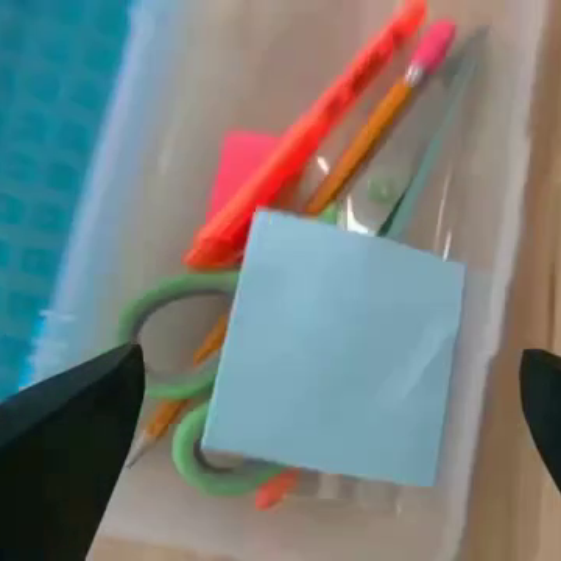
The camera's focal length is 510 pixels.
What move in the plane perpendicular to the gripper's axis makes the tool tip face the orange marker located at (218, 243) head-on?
left: 3.5 cm, then up: 1.2 cm
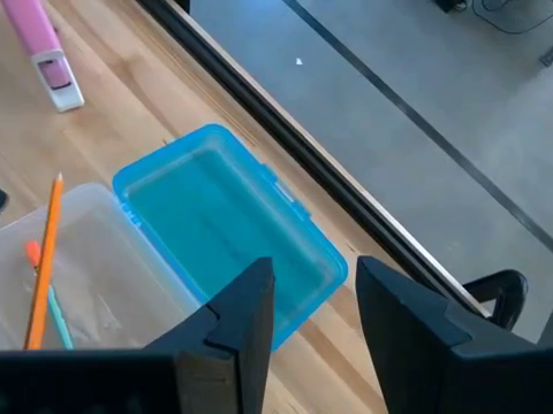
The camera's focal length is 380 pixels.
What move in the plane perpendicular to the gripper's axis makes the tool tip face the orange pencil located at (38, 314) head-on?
left: 13.8 cm, then down: 6.3 cm
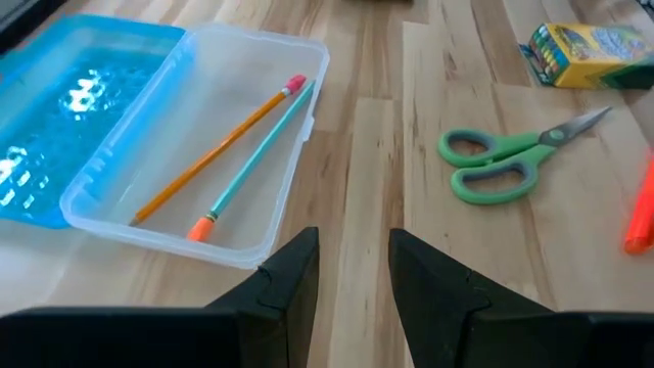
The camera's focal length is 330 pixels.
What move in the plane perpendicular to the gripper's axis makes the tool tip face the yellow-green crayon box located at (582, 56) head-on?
right: 23.7 cm, then up: 6.6 cm
